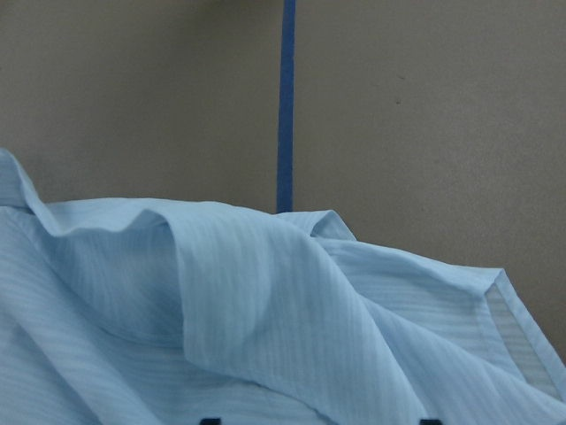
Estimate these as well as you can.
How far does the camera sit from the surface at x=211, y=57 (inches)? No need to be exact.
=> About 13 inches.
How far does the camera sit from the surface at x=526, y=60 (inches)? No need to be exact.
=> About 10 inches.
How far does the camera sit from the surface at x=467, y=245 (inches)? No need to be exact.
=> About 8 inches.
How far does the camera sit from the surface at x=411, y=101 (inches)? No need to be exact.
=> About 10 inches.
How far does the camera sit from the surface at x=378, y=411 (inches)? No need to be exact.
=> About 7 inches.
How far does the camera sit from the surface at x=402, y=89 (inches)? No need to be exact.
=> About 11 inches.
